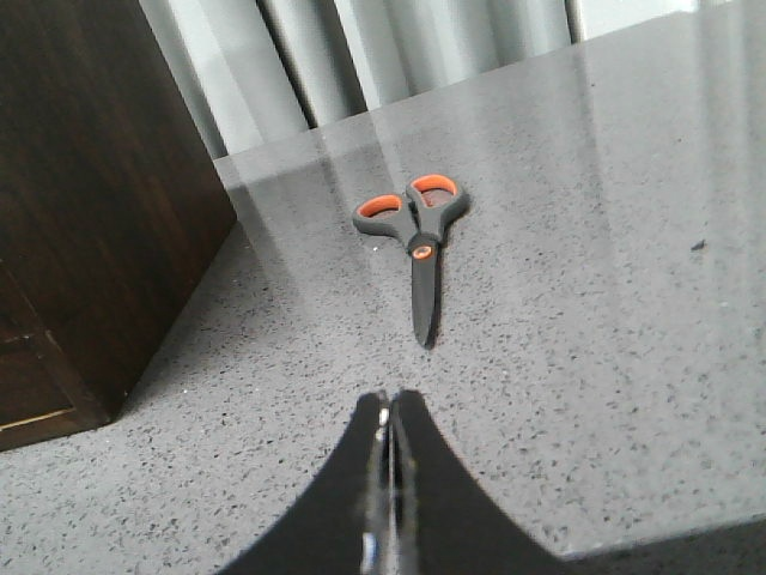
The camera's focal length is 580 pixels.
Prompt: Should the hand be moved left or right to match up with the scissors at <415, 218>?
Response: right

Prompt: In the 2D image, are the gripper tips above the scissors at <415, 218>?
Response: no

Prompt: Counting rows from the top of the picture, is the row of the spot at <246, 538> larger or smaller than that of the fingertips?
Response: larger

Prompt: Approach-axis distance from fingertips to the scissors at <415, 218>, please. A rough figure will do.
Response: 0.28 m

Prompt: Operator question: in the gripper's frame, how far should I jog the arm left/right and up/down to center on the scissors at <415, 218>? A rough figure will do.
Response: right: 0.02 m / down: 0.03 m

